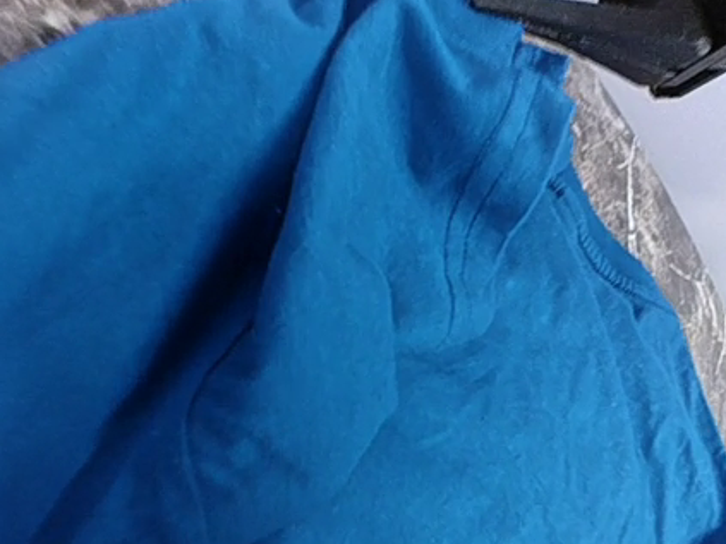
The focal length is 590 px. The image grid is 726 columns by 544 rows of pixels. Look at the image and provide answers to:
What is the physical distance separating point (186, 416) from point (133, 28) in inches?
3.31

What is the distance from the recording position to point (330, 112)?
0.431 ft

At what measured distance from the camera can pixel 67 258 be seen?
0.332 feet

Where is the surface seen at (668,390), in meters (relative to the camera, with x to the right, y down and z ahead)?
(0.144, 0.052, 0.248)

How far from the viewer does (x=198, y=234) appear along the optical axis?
11.8 cm

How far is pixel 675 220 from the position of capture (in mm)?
387

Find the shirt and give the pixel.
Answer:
(277,357)

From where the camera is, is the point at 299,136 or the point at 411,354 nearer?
the point at 299,136

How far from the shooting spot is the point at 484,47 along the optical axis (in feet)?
0.55

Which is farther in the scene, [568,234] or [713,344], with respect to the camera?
[713,344]

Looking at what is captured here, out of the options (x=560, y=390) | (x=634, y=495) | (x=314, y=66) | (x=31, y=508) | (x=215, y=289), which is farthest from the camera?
(x=634, y=495)

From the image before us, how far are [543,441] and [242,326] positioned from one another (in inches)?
4.58

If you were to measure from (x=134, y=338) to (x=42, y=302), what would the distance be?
19mm

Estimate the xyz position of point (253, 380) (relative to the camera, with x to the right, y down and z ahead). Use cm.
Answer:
(-2.0, 1.9, 10.4)

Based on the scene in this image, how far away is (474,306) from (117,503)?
114mm

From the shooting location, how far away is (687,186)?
17.68 inches

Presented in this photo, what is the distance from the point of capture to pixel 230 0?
0.14 m

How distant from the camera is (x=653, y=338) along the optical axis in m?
0.26
